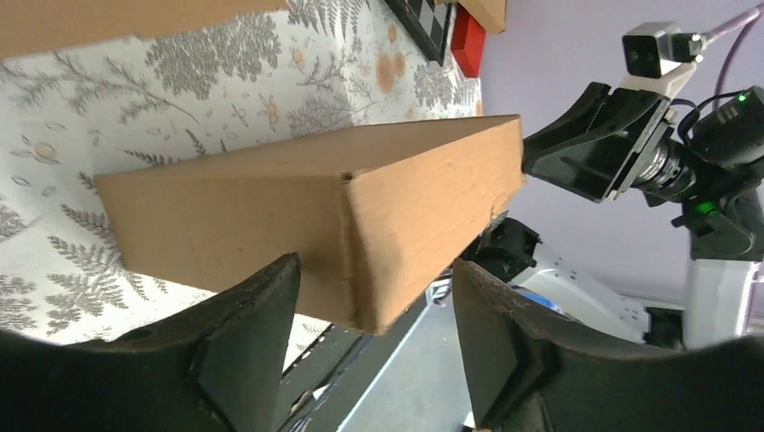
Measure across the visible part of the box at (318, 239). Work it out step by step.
Real size ≈ 24.9 cm
Opposite edges: (140, 273), (508, 203)
Size in pixels = √((508 - 140)² + (273 - 203)²) = 375 px
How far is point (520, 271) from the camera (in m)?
0.546
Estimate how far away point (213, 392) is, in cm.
7.2
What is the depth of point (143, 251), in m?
0.220
